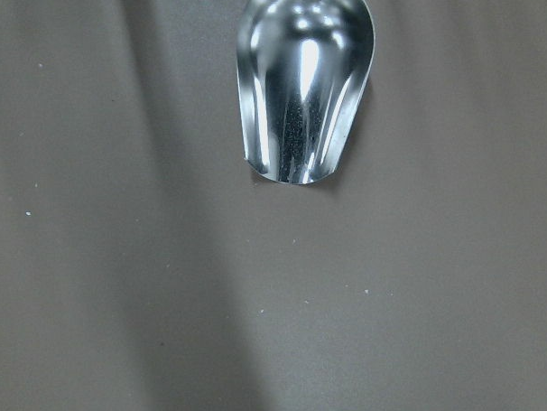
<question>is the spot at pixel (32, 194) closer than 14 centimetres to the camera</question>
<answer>No</answer>
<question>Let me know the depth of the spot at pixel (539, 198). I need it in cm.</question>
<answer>I'd say 32.6 centimetres.</answer>
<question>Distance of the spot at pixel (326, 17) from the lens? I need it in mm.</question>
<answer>I'd estimate 295 millimetres.</answer>
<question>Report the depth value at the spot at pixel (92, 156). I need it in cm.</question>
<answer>It's roughly 33.0 centimetres from the lens.</answer>
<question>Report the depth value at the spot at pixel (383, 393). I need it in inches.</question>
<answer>Roughly 13.0 inches.</answer>
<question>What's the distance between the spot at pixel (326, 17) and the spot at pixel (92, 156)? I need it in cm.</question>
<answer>The distance is about 20.7 centimetres.</answer>
